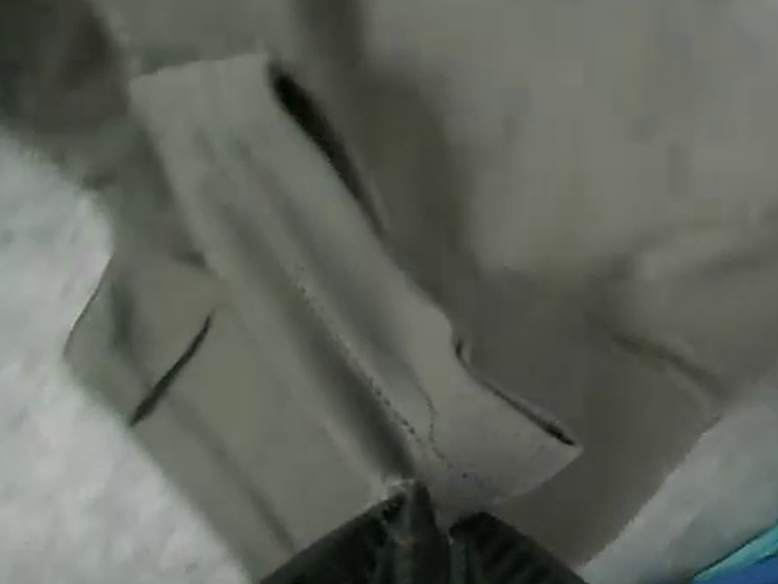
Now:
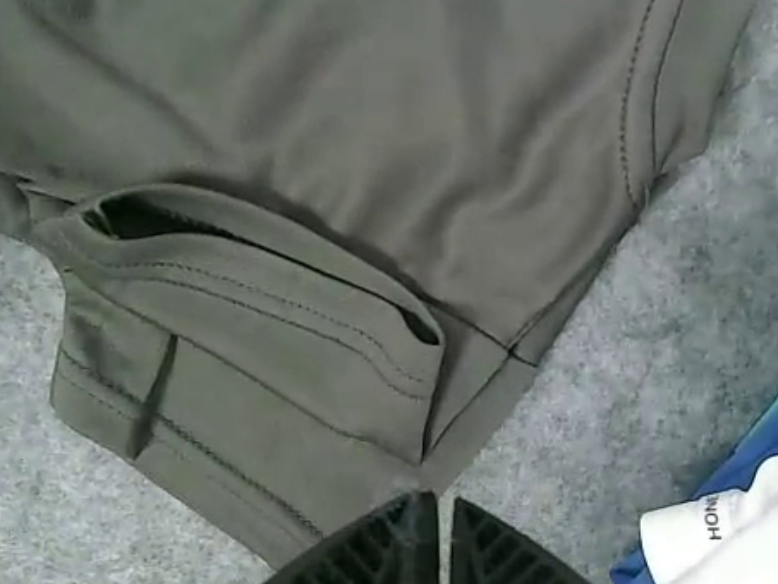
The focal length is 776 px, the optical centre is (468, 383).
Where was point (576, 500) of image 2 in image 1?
hidden
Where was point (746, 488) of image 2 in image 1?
out of view
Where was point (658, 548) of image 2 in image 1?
out of view
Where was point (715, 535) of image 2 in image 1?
out of view
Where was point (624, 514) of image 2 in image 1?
out of view
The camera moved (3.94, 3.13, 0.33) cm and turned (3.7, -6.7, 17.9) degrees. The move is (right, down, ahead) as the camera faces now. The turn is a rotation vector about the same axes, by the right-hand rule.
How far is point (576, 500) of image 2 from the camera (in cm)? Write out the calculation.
Same point in image 1: hidden, so can't triangulate
Estimated depth ≈ 25.2 cm
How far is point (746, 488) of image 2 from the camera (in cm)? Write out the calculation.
Same point in image 1: out of view, so can't triangulate
Estimated depth ≈ 20.9 cm
